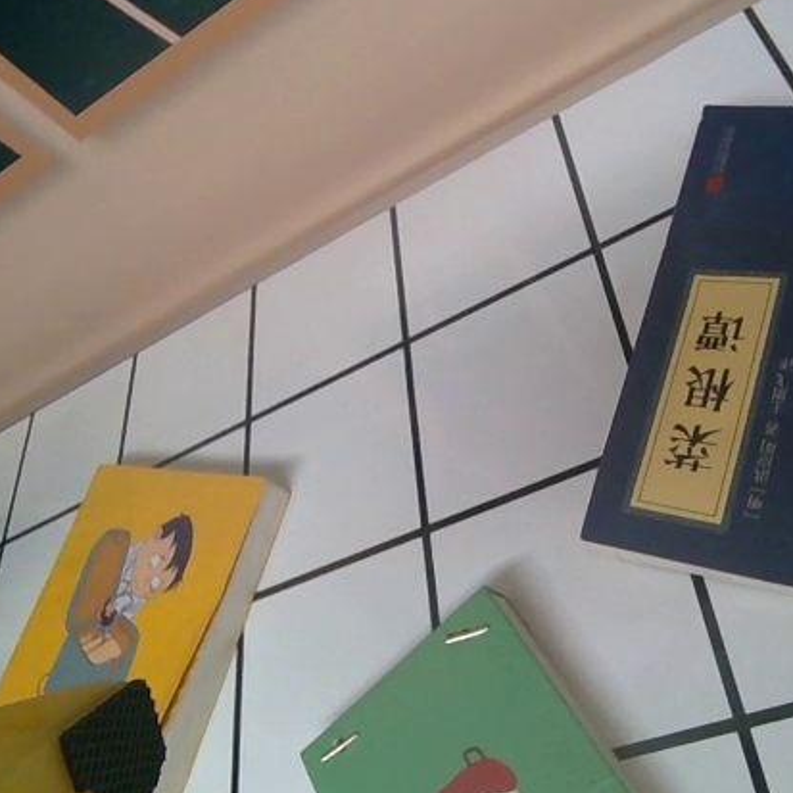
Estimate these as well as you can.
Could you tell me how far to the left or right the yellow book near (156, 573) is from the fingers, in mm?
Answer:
left 166
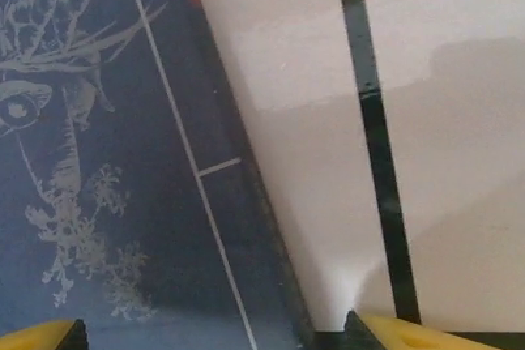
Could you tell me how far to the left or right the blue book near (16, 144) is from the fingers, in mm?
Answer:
left 46
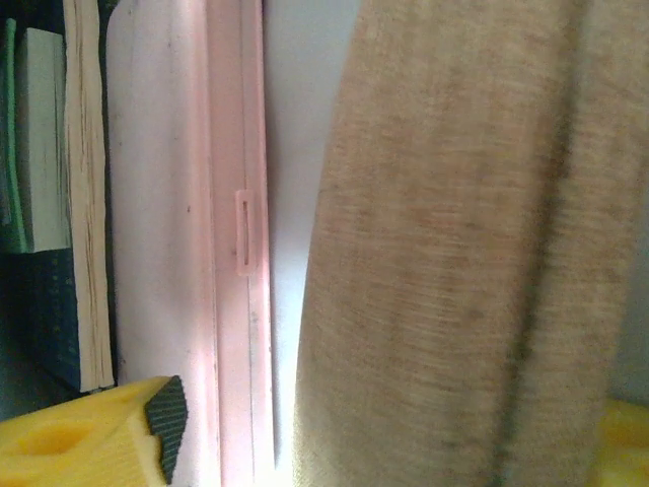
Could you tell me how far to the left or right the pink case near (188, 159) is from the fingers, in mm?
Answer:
left 43
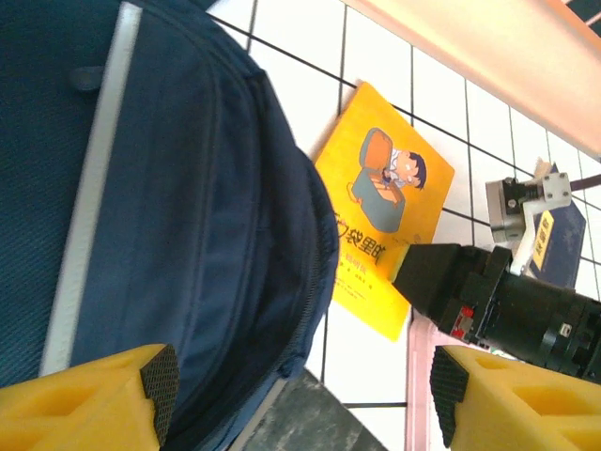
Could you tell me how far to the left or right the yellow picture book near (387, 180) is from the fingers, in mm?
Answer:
right 83
